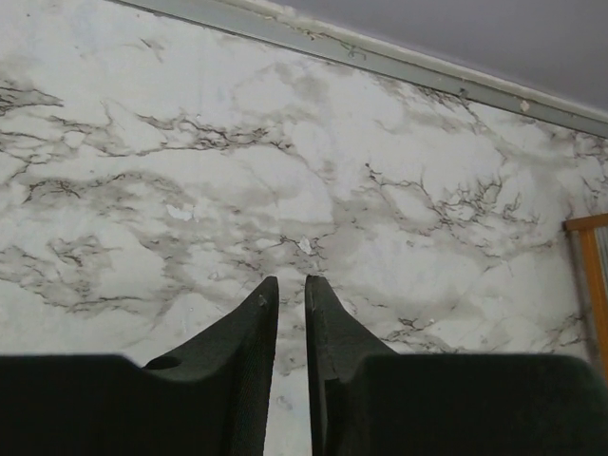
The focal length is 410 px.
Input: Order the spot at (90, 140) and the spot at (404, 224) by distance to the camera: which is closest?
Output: the spot at (90, 140)
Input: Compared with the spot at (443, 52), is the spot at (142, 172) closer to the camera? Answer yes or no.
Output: yes
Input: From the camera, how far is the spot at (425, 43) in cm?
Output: about 35.9 centimetres
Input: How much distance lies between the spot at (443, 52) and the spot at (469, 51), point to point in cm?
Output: about 2.5 centimetres
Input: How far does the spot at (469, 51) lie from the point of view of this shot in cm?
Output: about 37.2 centimetres
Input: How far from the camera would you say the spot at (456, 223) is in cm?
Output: about 34.6 centimetres
